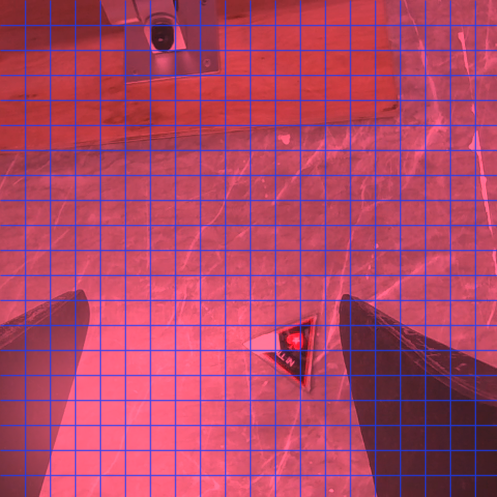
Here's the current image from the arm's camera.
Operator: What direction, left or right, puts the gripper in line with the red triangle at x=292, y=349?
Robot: Right.
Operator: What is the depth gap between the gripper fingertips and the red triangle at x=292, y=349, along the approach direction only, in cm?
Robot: 10 centimetres.
